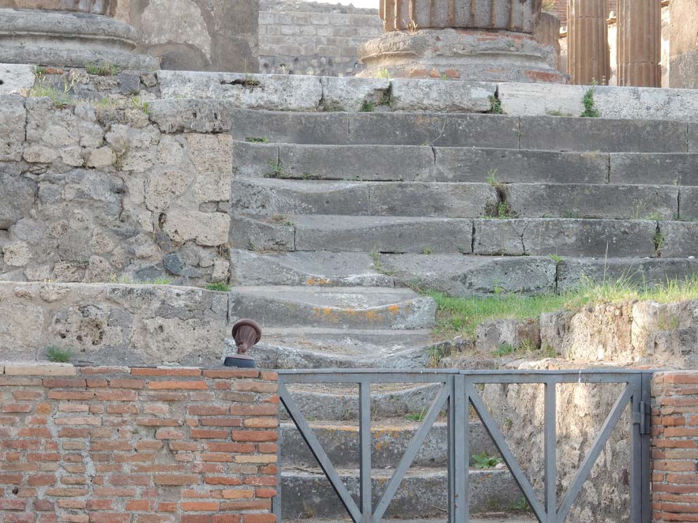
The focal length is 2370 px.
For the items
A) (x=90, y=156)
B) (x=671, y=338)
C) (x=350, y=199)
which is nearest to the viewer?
(x=671, y=338)

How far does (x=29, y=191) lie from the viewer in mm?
13375

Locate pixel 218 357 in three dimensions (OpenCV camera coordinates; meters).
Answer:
(-0.51, 0.38, 9.32)

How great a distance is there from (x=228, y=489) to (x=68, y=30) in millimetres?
9911

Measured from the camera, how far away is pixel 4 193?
13.3 metres

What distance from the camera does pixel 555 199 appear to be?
16875 millimetres

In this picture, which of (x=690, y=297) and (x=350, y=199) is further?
(x=350, y=199)

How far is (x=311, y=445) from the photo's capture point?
9.22 meters

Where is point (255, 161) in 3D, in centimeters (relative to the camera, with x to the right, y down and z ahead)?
(-66, -71, 1681)

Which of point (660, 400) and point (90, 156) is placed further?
point (90, 156)

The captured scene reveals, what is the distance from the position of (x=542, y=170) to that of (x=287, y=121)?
1.93 metres

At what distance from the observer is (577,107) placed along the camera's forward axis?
19094mm

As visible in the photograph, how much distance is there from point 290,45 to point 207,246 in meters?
28.7

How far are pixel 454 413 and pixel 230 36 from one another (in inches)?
639

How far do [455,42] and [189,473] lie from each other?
39.4 ft

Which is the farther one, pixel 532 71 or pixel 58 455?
pixel 532 71

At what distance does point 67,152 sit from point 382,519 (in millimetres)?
3682

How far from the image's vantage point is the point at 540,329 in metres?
12.5

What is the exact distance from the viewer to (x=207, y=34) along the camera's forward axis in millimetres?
25250

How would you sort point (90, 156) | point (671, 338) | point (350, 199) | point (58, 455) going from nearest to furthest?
1. point (58, 455)
2. point (671, 338)
3. point (90, 156)
4. point (350, 199)

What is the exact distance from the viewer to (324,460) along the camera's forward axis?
9.23m

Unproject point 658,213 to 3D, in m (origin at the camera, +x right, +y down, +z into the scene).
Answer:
(2.21, -0.34, 16.97)

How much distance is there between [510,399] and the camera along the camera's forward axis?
12.2m
